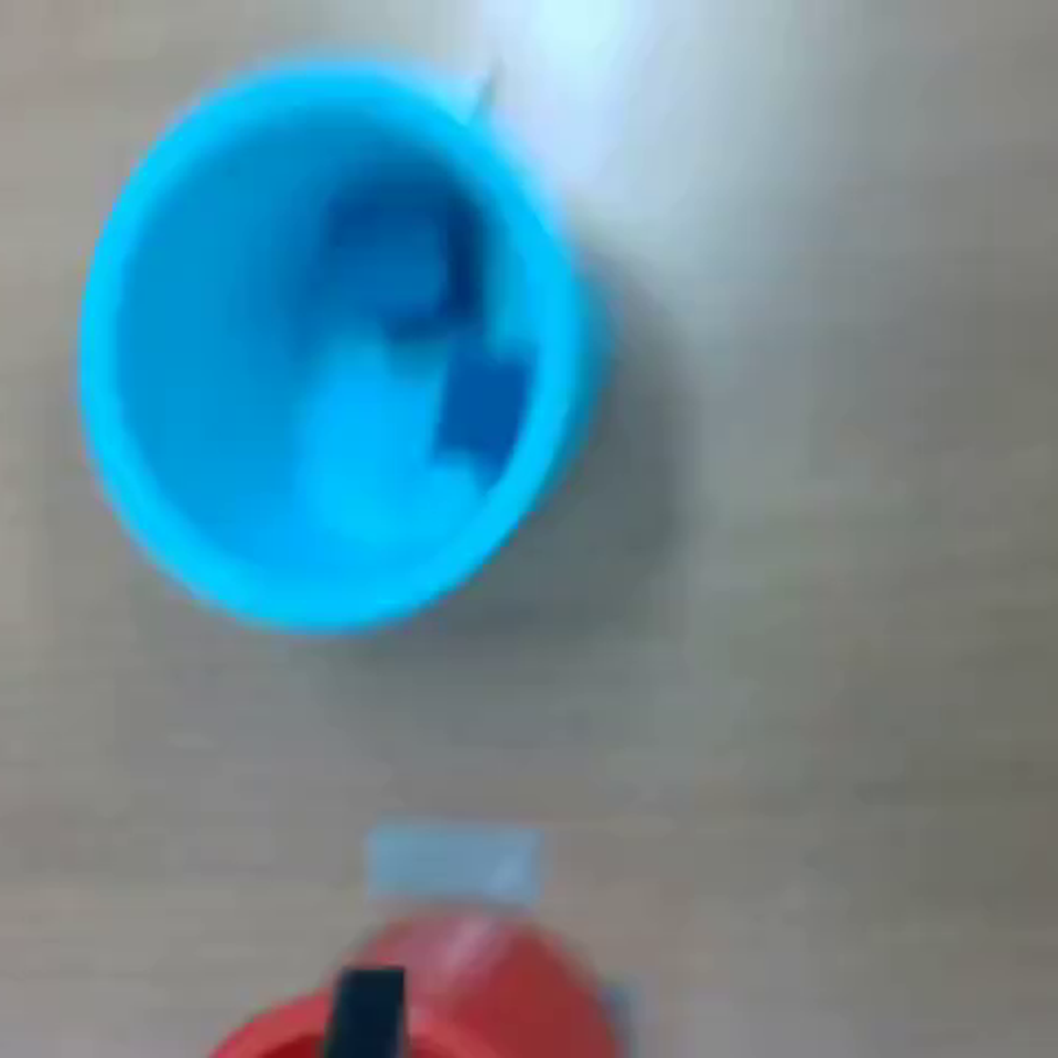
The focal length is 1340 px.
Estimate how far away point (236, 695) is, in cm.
34.3
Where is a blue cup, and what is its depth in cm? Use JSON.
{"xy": [344, 358], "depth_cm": 32.1}
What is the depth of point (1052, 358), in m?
0.289
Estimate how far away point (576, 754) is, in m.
0.323
